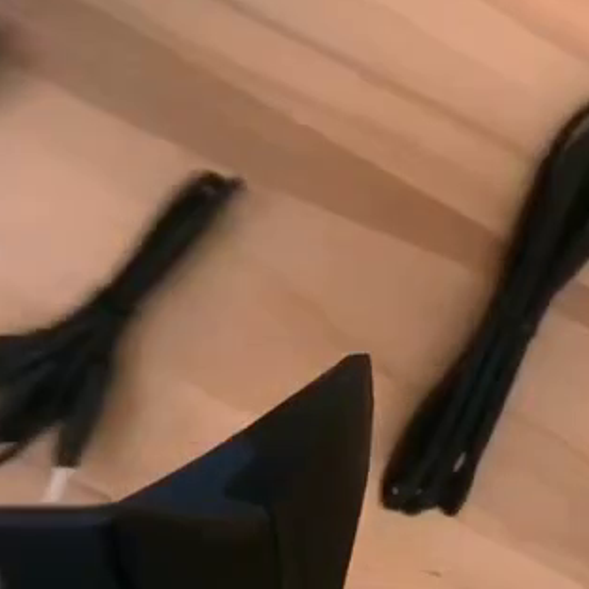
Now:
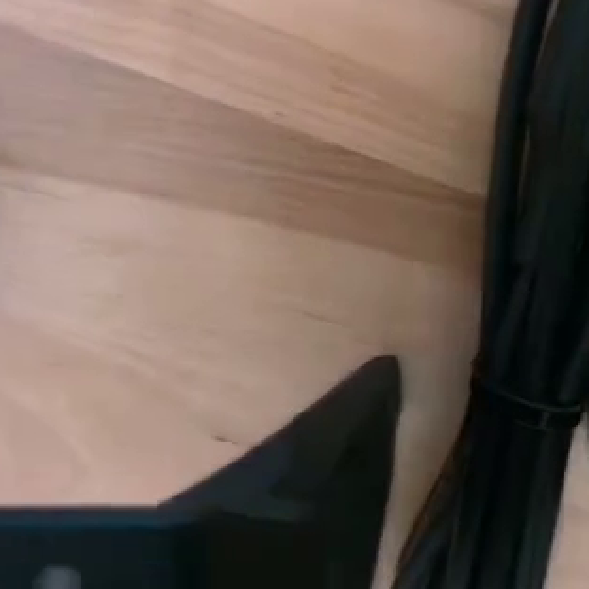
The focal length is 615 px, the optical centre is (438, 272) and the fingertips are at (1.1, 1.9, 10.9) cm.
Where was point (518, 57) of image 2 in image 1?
[541, 176]
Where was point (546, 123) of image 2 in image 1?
[548, 202]
